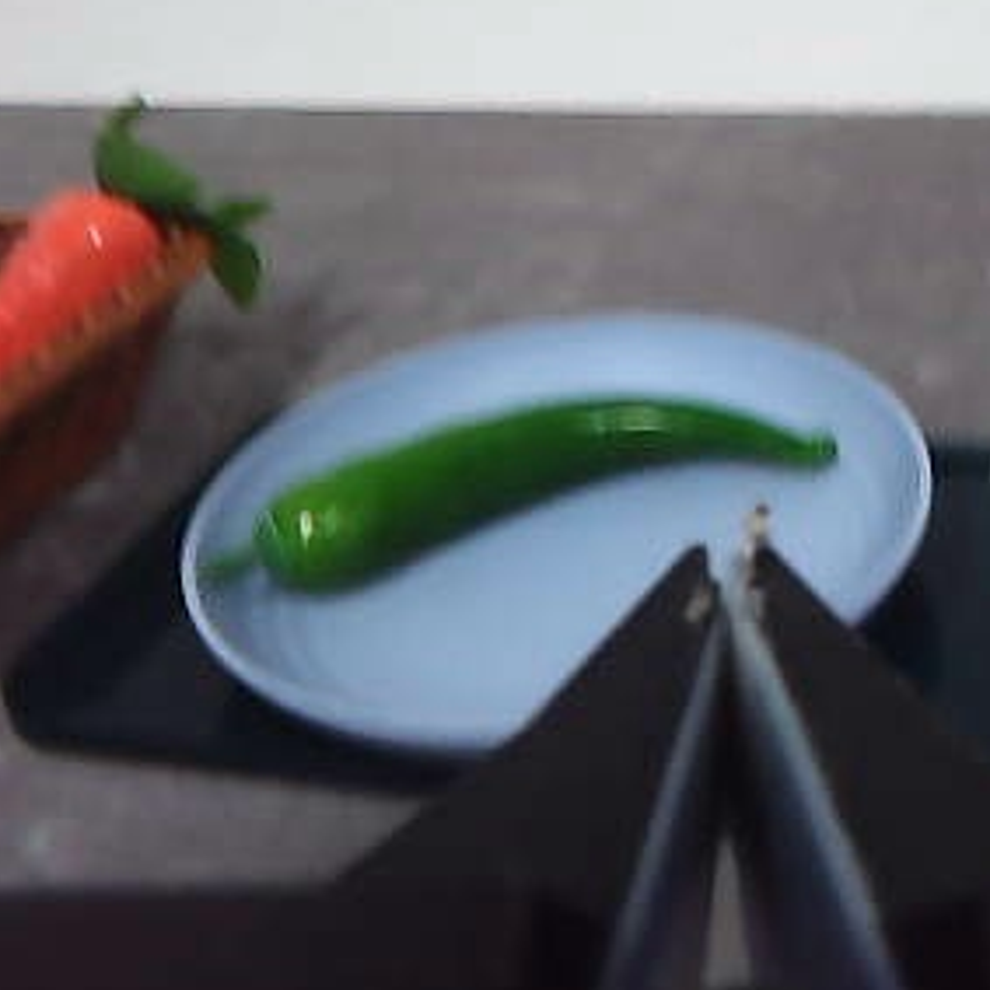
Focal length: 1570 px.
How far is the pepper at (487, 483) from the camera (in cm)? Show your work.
True size: about 15.5 cm
Edges: (214, 554), (753, 416)
Size in the image = sqrt((753 - 214)^2 + (554 - 416)^2) = 556 px
Depth = focal length * true size / size in the image = 1570 * 15.5 / 556 = 43.8 cm
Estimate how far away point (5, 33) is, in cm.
83.7
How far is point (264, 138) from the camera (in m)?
0.791
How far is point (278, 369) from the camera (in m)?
0.564
